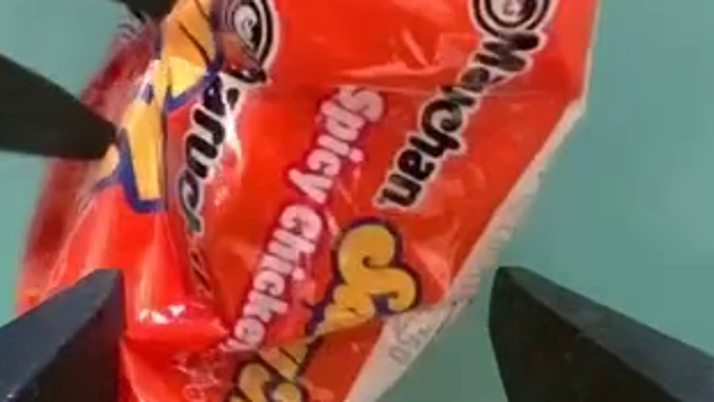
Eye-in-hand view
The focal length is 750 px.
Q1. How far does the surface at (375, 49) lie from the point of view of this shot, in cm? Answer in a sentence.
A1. From the lens, the surface at (375, 49) is about 9 centimetres away.

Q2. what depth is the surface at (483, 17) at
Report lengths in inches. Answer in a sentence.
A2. The range from the camera to the surface at (483, 17) is 3 inches.

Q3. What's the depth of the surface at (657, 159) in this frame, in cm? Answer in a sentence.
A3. Seen from the camera, the surface at (657, 159) lies at a depth of 13 centimetres.

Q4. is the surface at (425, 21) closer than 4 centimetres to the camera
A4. Nope.

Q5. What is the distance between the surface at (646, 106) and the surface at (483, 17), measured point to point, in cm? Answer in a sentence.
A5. Between the surface at (646, 106) and the surface at (483, 17), the distance is 6 centimetres.

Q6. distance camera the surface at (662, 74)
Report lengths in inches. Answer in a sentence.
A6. Along the camera's viewing axis, the surface at (662, 74) is 5 inches out.

